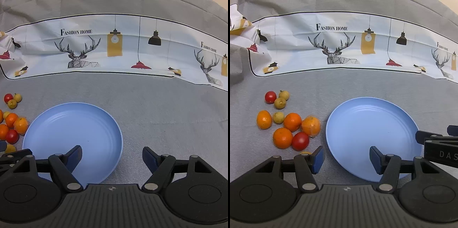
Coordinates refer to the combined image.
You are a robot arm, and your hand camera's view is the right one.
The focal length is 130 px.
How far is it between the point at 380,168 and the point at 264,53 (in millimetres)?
480

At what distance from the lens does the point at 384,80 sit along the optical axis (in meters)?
0.406

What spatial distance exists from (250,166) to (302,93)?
0.221m

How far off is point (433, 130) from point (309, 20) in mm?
560

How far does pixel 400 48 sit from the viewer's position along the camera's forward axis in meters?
0.525

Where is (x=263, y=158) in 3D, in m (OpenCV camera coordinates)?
(-0.154, 0.082, 0.201)

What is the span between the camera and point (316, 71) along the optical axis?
39.8 cm

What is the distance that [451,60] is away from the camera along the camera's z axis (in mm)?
570

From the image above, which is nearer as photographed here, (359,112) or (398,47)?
(359,112)

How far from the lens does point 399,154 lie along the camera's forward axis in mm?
236

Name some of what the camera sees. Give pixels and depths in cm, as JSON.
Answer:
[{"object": "worktop", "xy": [320, 86], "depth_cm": 35.5}, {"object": "blue plate", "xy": [369, 126], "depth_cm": 27.6}, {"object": "printed cloth", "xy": [369, 46], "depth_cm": 50.7}]

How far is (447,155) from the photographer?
88mm

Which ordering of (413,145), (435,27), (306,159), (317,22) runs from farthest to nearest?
1. (435,27)
2. (317,22)
3. (413,145)
4. (306,159)

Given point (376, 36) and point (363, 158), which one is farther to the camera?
point (376, 36)

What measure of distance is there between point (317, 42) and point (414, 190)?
1.757 ft

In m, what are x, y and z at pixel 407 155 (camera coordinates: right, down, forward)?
(0.130, 0.085, 0.234)

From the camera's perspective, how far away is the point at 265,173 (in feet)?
0.209

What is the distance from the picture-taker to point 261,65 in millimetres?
374
